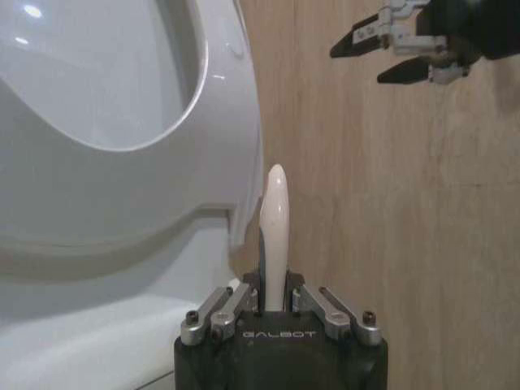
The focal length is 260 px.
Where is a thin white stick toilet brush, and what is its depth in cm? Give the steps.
Location: (275, 236)
Endpoints: (261, 238), (288, 238)
Size in pixels = 288 − 261 = 27 px
Physical size ≈ 1.9 cm
Depth = focal length × physical size ÷ size in pixels = 260 × 1.9 ÷ 27 = 18.3 cm
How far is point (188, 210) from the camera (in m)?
0.292
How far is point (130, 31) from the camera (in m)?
0.319
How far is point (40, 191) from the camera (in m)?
0.191
